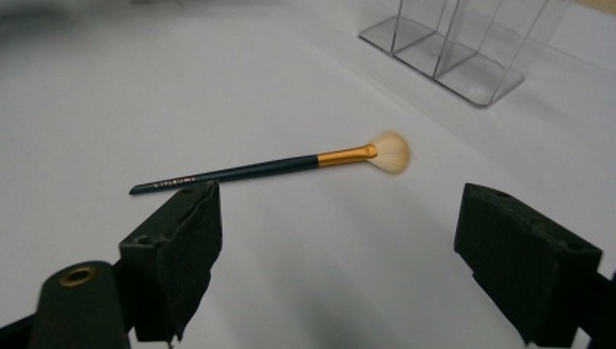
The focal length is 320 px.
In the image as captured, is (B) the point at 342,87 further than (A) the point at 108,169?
Yes

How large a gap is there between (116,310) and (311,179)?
0.455ft

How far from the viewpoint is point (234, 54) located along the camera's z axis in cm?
26.8

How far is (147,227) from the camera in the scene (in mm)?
68

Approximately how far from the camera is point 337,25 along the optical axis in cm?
28.9

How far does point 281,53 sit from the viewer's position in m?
0.265

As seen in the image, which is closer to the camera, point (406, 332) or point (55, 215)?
point (406, 332)

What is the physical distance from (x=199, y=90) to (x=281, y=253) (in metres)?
0.149

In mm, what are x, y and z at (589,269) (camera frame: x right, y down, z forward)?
(55, 19, 62)

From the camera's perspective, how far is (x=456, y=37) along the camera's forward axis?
0.203 m

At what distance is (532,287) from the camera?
0.069 m

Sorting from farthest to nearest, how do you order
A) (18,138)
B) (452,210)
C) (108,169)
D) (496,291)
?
(18,138) → (108,169) → (452,210) → (496,291)

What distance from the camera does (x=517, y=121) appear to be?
20.7 cm

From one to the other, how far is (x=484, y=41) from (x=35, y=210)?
28.4 centimetres

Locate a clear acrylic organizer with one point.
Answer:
[465,58]

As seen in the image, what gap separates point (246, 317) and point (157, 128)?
144 millimetres

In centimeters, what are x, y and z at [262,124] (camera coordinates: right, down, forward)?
(-3.1, -3.4, 21.4)

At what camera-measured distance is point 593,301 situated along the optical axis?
62mm
